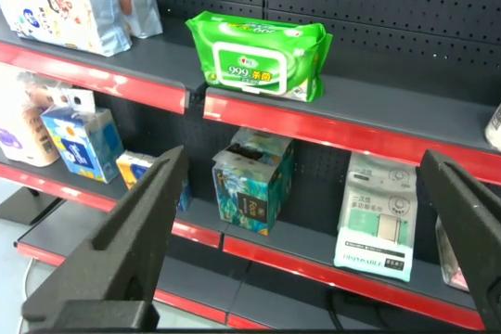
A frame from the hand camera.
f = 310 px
I'm curious how long the green wipes seen at (259, 54) is. -> Around 18.9 cm long.
I want to know how far the green wipes seen at (259, 54) is from the camera. -> The depth is 42.4 cm.
The green wipes seen at (259, 54) — how wide is it in reality? -> Around 10.7 cm, I'd say.
